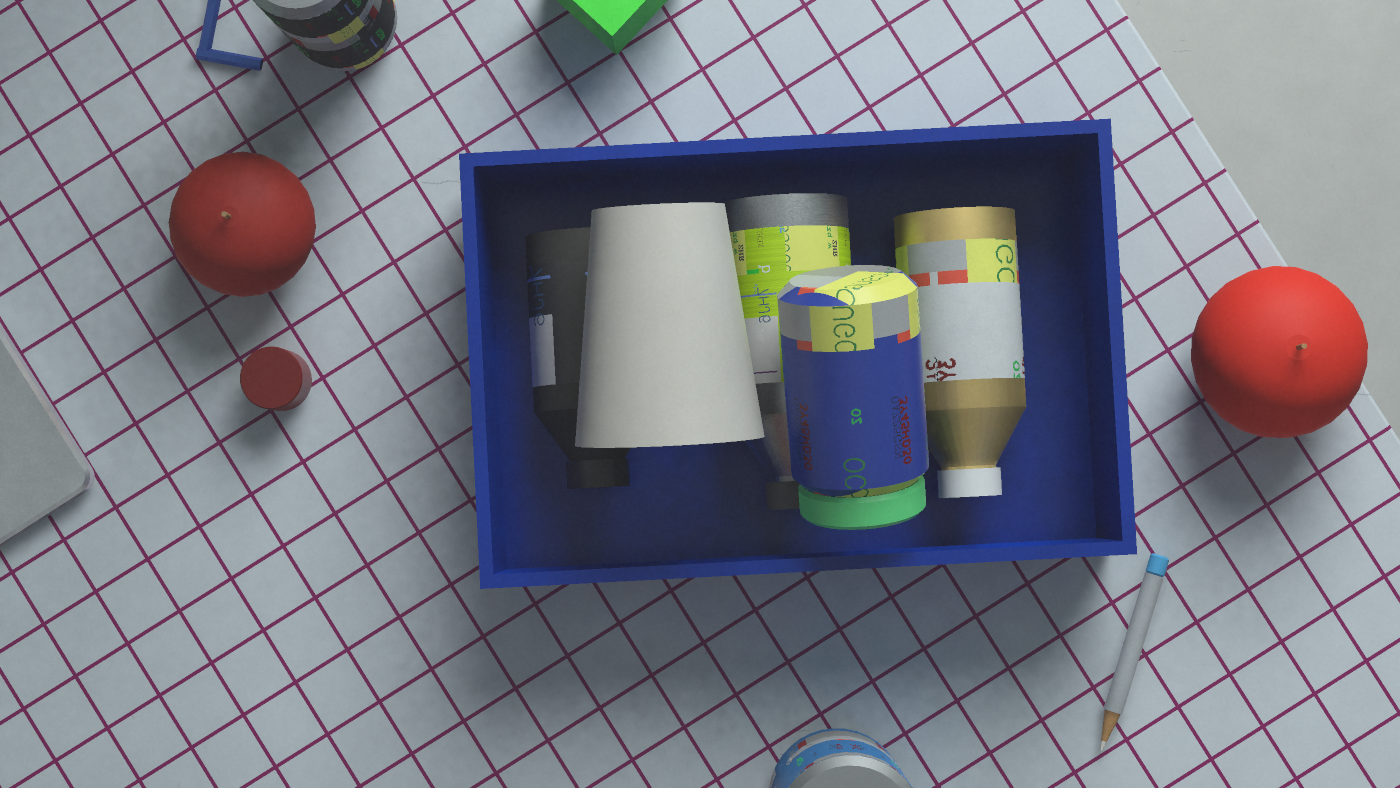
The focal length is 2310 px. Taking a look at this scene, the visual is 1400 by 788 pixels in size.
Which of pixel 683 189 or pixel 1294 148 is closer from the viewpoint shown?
pixel 683 189

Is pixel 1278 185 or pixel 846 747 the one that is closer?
pixel 846 747

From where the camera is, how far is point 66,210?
1.138 m

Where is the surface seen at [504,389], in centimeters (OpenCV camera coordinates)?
(-9.6, -0.2, 113.0)

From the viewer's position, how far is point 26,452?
1.121 meters

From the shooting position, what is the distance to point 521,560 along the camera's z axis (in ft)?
3.695

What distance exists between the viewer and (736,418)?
3.320ft

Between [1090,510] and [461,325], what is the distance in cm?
32.1

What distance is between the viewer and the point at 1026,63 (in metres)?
1.138

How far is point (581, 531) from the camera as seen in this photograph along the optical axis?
1.127m

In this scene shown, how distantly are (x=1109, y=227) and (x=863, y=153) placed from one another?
120mm

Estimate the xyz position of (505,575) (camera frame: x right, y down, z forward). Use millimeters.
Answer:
(-89, 83, 1054)

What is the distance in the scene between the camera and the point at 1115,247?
41.68 inches

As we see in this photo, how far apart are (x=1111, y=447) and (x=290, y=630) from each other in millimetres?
405

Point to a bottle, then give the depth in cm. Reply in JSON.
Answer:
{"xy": [967, 338], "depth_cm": 107.2}

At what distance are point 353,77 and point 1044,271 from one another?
35.3cm

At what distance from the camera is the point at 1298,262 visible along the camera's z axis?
1.850 meters

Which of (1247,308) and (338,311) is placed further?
(338,311)

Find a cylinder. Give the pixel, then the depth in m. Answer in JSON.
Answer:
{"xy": [275, 379], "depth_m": 1.107}
